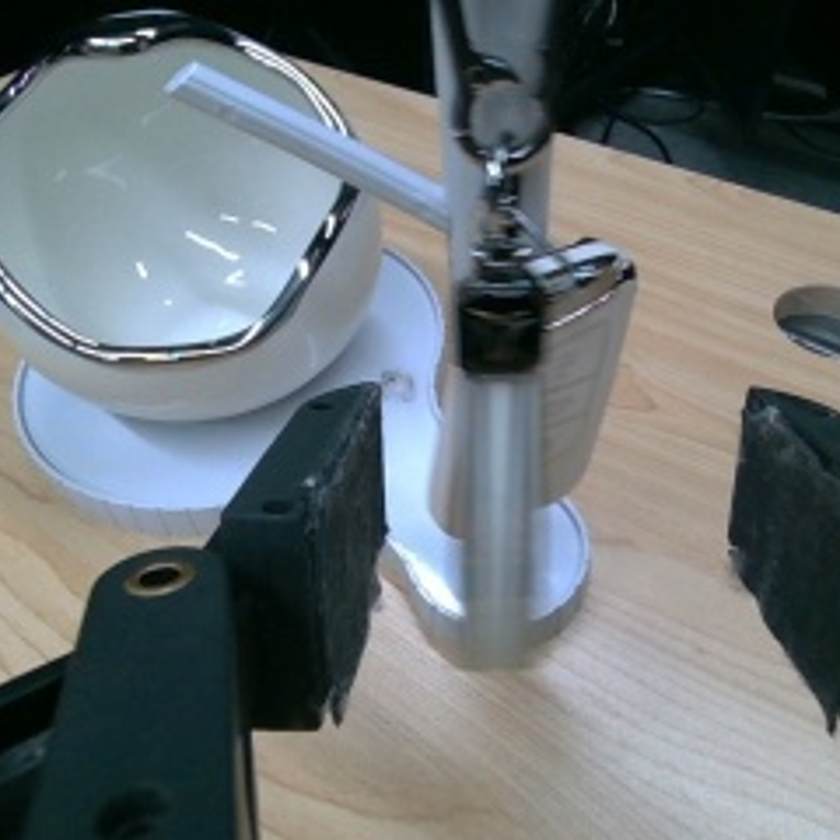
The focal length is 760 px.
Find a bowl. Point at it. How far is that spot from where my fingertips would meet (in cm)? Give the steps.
Where the fingertips would meet: pixel (559, 463), depth ≈ 11.2 cm
Bowl: pixel (173, 253), depth ≈ 29.8 cm
Forward = object depth − fingertip depth = 29.8 − 11.2 = 18.6 cm
Right of the fingertips ≈ -13.7 cm
Down from the fingertips ≈ -7.2 cm
Straight-line distance = √(forward² + right² + down²) = √(18.6² + (-13.7)² + (-7.2)²) = 24.2 cm
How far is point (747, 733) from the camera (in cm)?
21.4
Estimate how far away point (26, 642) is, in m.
0.236
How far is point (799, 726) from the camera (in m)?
0.215
